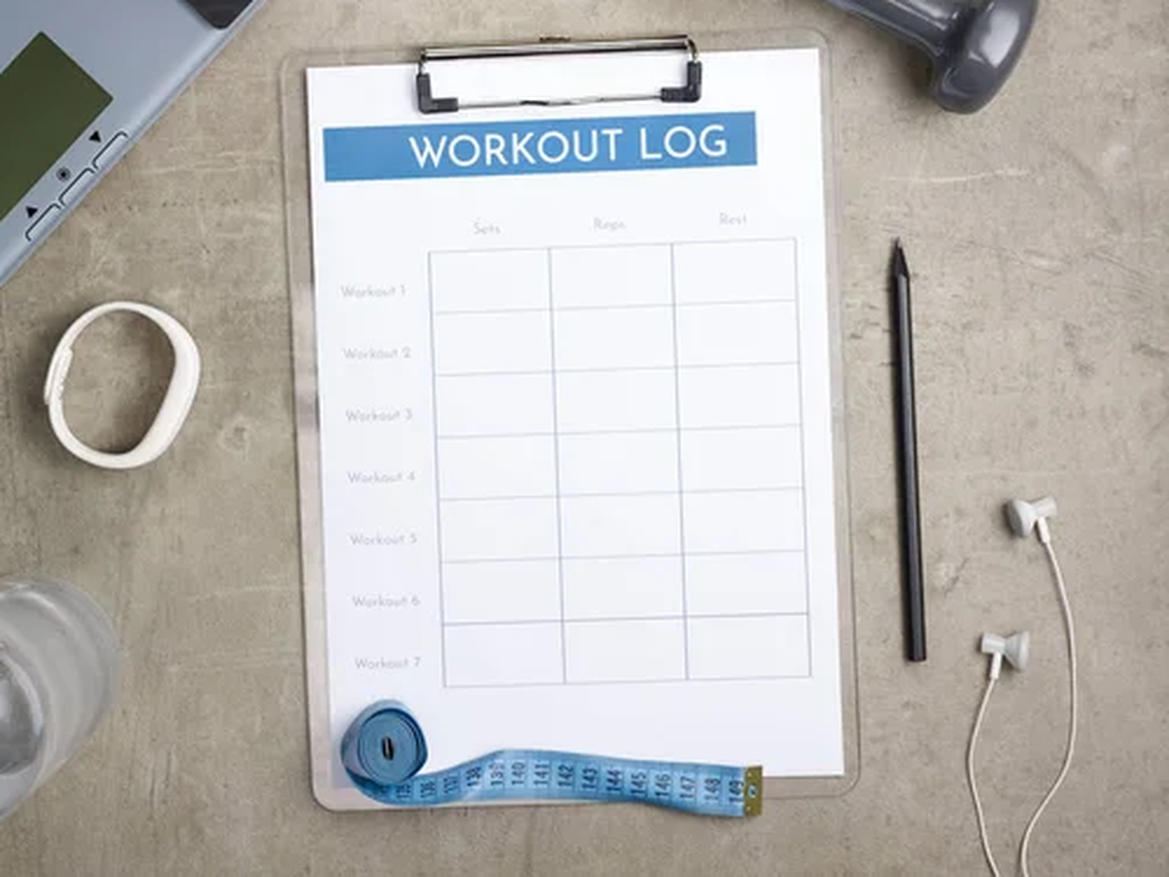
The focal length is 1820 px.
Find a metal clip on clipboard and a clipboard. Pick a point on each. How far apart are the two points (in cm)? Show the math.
Metal clip on clipboard: pixel (552, 50), depth ~ 72.9 cm
Clipboard: pixel (487, 104), depth ~ 73.2 cm
Difference in the image plane ~ 3.4 cm
Depth difference = 73.2 - 72.9 = 0.3 cm
Total distance = sqrt(difference in the image plane**2 + depth difference**2) = sqrt(3.4**2 + 0.3**2) = 3.4 cm
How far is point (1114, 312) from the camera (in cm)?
73.5
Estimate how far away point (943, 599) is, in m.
0.739
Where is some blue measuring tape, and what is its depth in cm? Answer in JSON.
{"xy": [534, 772], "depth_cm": 73.8}
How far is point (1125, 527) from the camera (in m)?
0.736
